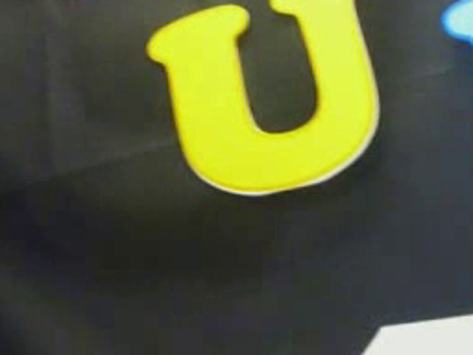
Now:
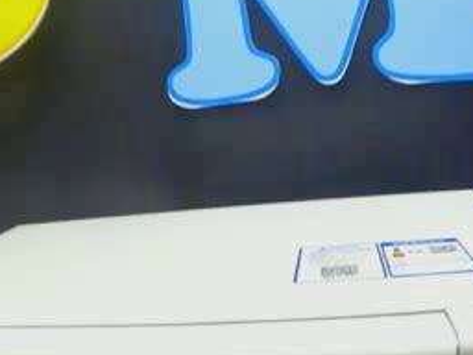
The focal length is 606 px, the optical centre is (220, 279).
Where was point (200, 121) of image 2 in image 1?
out of view
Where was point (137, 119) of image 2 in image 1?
[462, 225]
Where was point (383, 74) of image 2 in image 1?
out of view
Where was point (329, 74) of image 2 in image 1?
out of view
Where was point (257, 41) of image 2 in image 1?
out of view
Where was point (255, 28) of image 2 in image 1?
out of view
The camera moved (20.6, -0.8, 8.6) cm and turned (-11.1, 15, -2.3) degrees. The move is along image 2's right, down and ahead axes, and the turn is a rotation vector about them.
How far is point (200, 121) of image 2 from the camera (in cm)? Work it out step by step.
In image 1: out of view, so can't triangulate
Depth by eye ≈ 58.9 cm
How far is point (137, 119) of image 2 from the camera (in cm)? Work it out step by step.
In image 1: (462, 225)
Lens distortion: too large to triangulate
Depth by eye ≈ 60.5 cm
